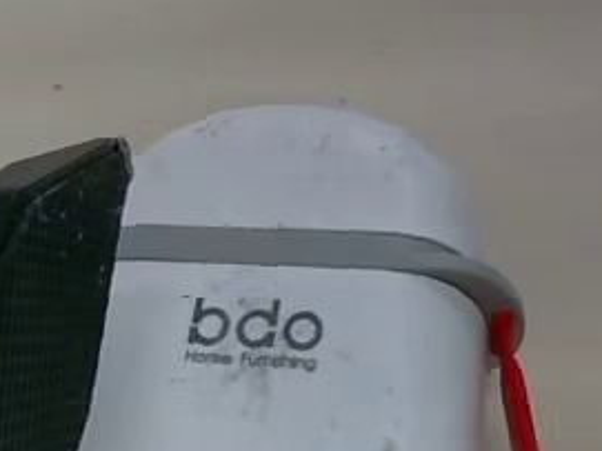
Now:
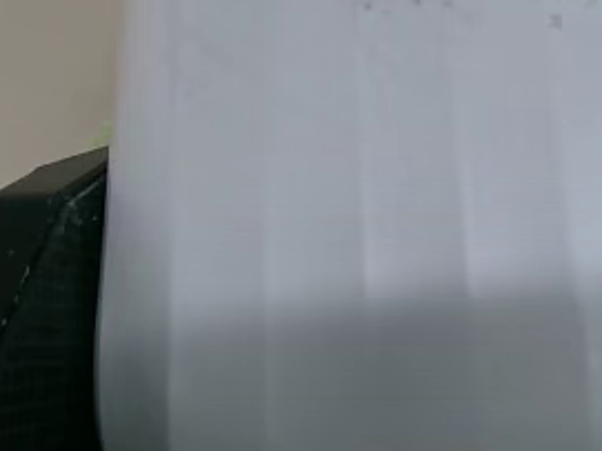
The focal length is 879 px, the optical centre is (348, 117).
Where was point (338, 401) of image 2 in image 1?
out of view
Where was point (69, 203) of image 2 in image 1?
on the gripper
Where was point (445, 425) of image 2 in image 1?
out of view
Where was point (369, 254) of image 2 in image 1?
out of view
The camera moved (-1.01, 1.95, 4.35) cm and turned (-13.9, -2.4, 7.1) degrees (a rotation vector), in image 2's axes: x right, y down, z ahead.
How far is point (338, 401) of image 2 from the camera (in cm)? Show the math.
Match in image 1: out of view, so can't triangulate
Estimated depth ≈ 6.5 cm
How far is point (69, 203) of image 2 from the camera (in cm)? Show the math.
Match in image 1: it moves with the camera, so can't triangulate
Estimated depth ≈ 7.7 cm
